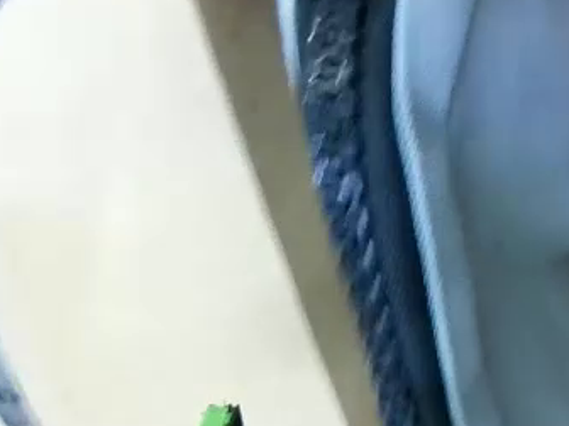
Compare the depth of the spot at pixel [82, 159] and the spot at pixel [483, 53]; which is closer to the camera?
spot at pixel [483, 53]
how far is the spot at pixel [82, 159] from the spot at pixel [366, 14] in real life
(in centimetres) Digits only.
13.8
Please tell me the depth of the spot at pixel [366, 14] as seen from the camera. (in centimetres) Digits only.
12.7
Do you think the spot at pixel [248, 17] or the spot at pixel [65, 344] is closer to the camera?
spot at pixel [248, 17]
